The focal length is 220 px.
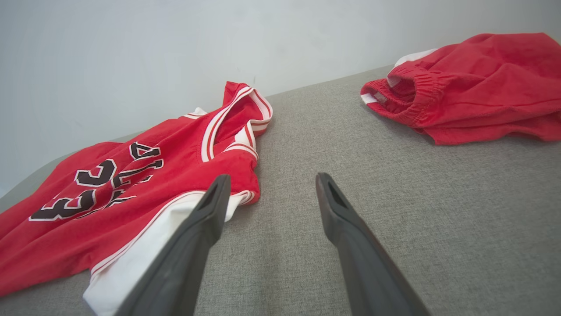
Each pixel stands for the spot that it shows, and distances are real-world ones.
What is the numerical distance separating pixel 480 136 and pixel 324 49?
42.1 centimetres

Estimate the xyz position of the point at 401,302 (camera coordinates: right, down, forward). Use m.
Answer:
(0.032, 0.038, 0.055)

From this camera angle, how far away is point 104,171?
259 mm

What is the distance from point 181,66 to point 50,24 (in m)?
0.326

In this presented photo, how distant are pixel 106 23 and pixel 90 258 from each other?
1.815 ft

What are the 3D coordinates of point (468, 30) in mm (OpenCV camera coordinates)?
(446, -299, 480)

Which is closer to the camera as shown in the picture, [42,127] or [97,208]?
[97,208]

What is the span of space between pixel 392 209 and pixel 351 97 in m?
0.191

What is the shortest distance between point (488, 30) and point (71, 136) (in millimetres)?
1199

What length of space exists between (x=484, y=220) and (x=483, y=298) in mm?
51

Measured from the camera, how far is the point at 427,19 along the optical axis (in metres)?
0.471

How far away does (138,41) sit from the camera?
1.663 ft

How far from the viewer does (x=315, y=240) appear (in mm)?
160

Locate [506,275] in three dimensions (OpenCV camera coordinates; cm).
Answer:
(13.3, 6.9, 11.7)

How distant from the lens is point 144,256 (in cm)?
16.4

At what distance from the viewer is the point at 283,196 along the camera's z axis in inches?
7.63

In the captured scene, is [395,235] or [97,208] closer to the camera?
[395,235]

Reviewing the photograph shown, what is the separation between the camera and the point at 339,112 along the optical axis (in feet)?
0.911

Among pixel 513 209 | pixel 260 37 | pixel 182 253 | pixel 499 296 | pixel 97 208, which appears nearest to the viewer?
pixel 182 253

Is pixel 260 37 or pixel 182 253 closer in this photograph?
pixel 182 253

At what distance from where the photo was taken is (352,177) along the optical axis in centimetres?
19.0

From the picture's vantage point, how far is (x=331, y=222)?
84mm

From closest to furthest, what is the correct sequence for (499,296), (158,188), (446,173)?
(499,296), (446,173), (158,188)
